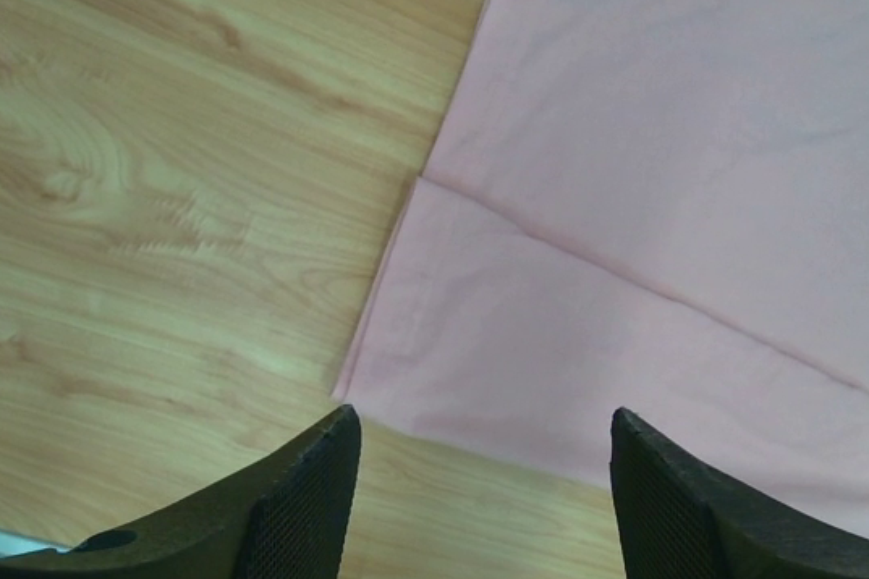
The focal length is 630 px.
distance from fingertips to the pink cloth at column 701, row 209 - 24.1 centimetres
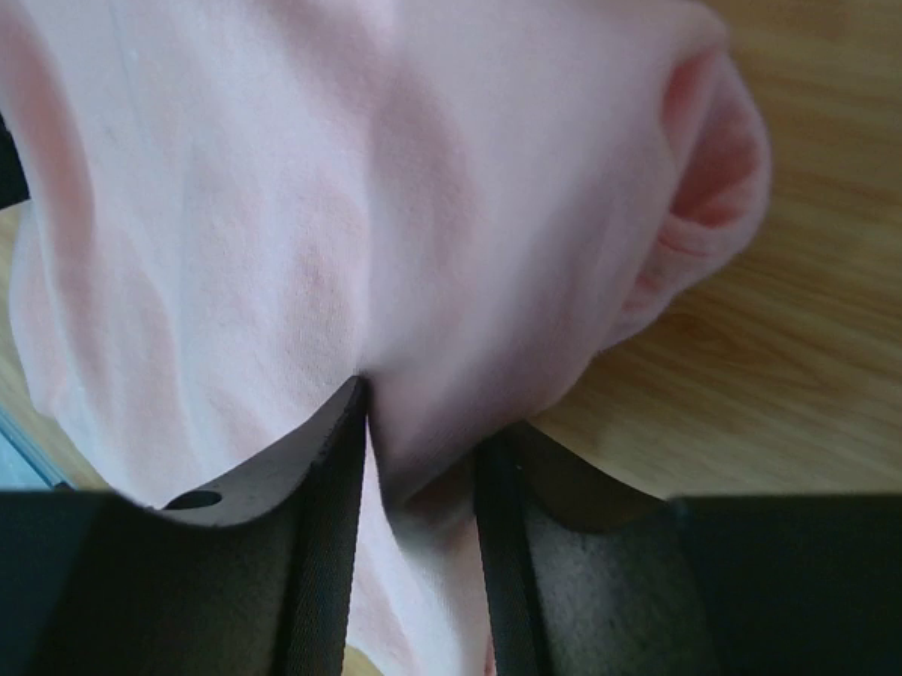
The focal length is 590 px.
distance from fingertips to the pink cloth at column 436, row 174 - 6.1 centimetres
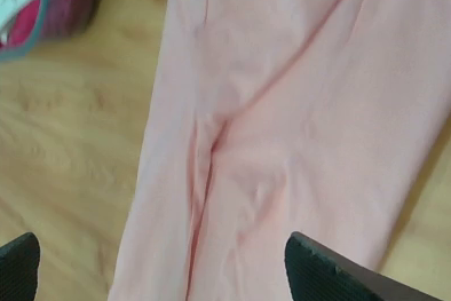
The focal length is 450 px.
distance from fingertips to the pink cloth at column 327, row 32 - 20.6 centimetres
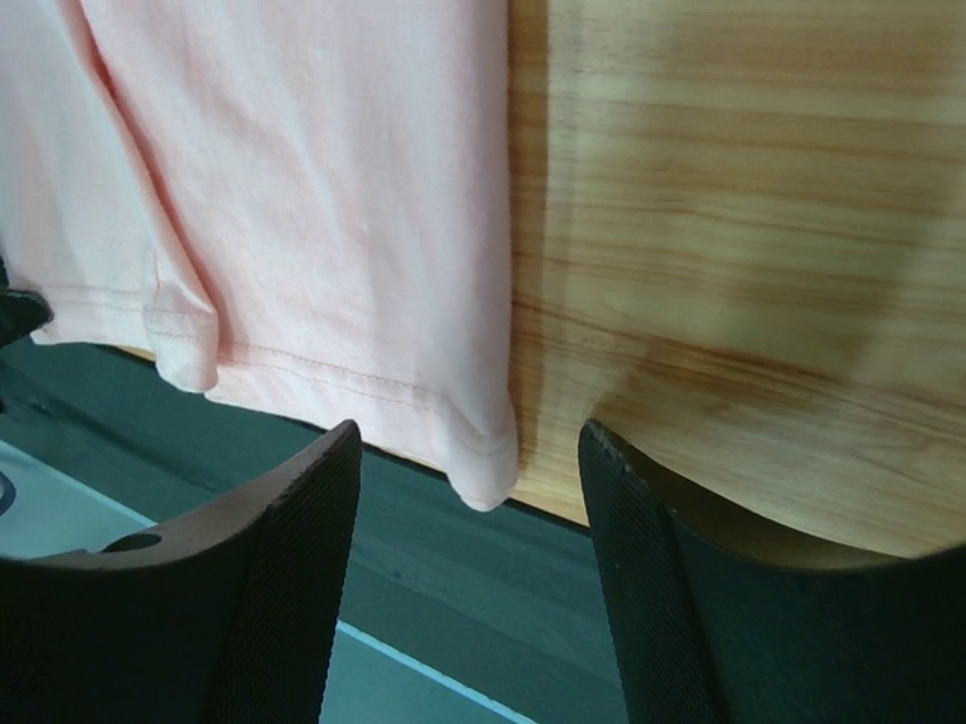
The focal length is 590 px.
distance from fingertips to the pink cloth at column 257, row 189 - 9.0 centimetres
